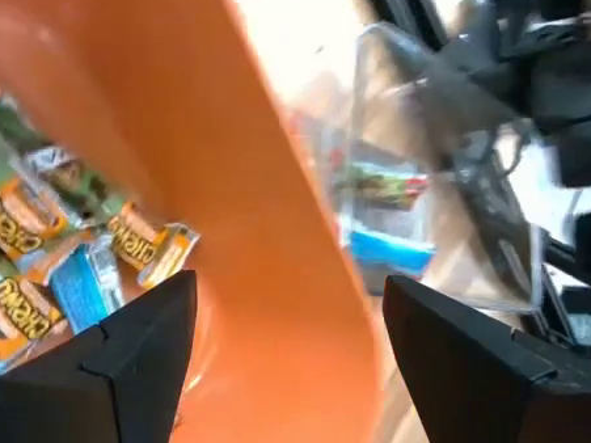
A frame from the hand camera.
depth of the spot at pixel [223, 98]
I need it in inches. 7.2 inches.
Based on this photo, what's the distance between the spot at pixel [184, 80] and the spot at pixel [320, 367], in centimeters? 15.3 centimeters.
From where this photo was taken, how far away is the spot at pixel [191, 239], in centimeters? 23.2 centimeters.
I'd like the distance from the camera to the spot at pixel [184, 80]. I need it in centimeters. 18.8 centimeters.
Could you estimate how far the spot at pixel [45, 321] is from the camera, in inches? 7.1 inches.
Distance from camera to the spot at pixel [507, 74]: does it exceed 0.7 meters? No.
